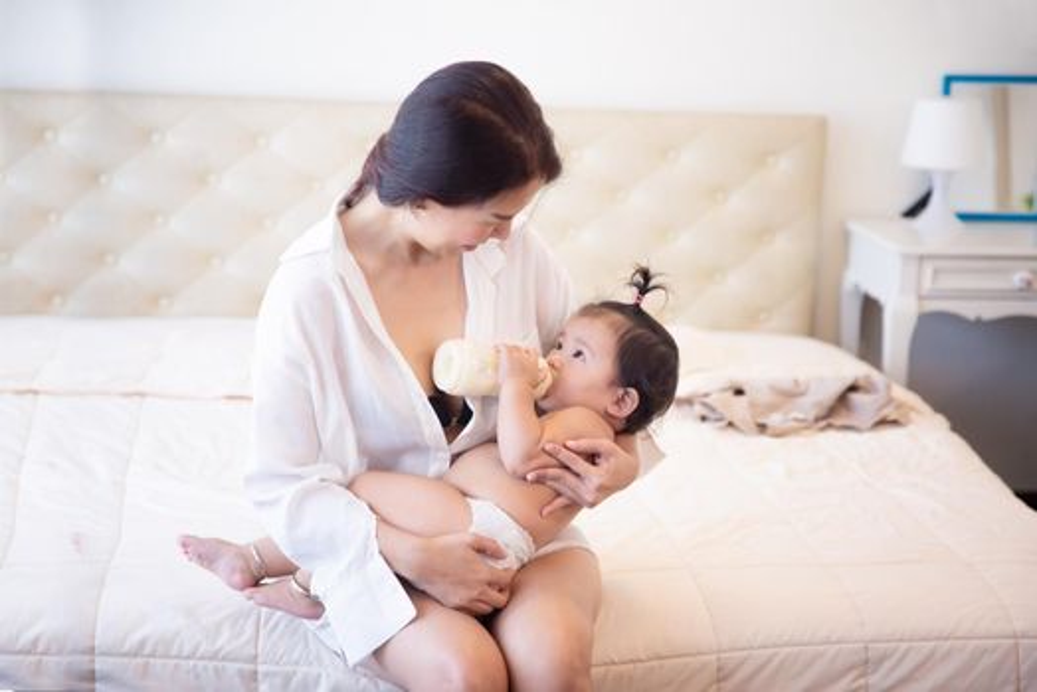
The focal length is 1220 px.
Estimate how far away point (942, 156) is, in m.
2.93
